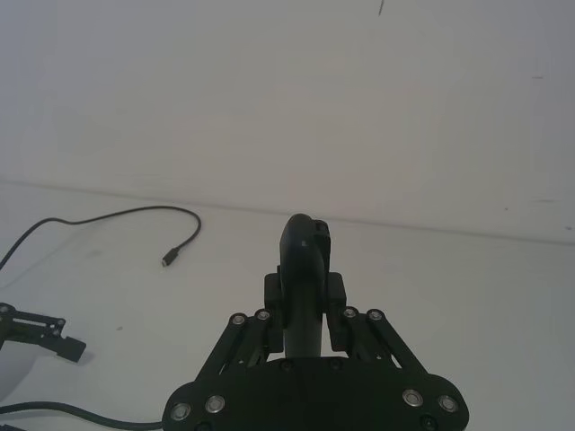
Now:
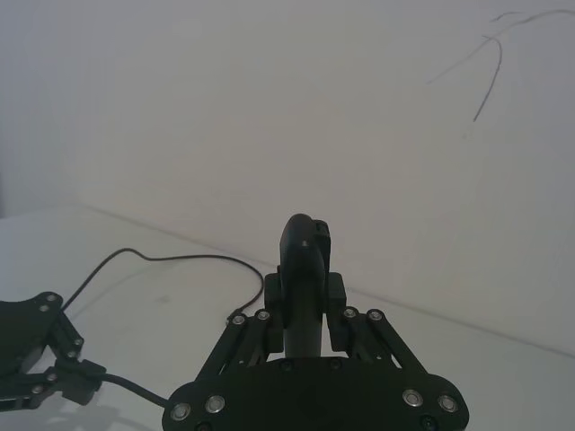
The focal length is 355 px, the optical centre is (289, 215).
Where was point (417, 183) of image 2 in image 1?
[331, 91]
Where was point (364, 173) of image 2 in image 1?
[277, 91]
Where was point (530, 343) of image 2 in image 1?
[464, 230]
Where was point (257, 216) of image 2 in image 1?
[181, 159]
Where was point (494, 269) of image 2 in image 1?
[421, 166]
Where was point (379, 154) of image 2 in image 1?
[287, 67]
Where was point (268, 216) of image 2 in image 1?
[192, 157]
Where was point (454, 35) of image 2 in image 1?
out of view
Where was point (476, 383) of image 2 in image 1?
[411, 274]
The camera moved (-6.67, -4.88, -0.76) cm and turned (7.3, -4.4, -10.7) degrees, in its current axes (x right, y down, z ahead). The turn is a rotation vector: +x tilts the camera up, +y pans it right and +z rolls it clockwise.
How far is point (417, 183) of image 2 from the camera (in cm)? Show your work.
Match in image 1: (331, 91)
Lens distortion: small
Without the rotation = (331, 91) rotated by (-7.3, 4.4, 10.7) degrees = (375, 150)
Shift in x = 375 - 417 = -42 px
Pixels from centre = 375 - 289 = 86 px
Depth = (focal length * move right - pixels from centre * move ahead) / shift = (355 * (-6.67) - 86 * (-0.76)) / (-42) = (-2367.85 - (-65.36)) / (-42) = -2302.49 / (-42) = 54.8 cm
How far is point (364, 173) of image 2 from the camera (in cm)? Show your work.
Match in image 1: (277, 91)
Lens distortion: small
Without the rotation = (277, 91) rotated by (-7.3, 4.4, 10.7) degrees = (322, 142)
Shift in x = 322 - 364 = -42 px
Pixels from centre = 322 - 289 = 33 px
Depth = (focal length * move right - pixels from centre * move ahead) / shift = (355 * (-6.67) - 33 * (-0.76)) / (-42) = (-2367.85 - (-25.08)) / (-42) = -2342.77 / (-42) = 55.8 cm
